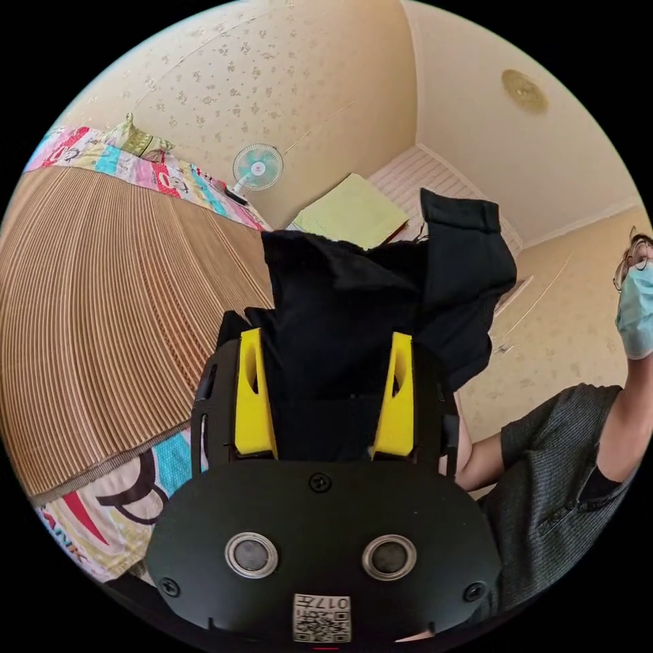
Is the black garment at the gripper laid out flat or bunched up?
It is bunched up and draped in loose folds.
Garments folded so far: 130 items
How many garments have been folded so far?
So far, 130 items have been folded.
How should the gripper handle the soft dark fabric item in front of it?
Pinch it firmly and lift slowly.
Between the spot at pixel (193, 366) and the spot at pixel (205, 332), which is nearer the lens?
spot at pixel (193, 366)
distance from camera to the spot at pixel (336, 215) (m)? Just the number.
2.5
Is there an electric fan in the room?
Yes, there is.
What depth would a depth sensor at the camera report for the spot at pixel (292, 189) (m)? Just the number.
2.1
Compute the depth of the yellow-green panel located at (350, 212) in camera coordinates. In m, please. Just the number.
2.5
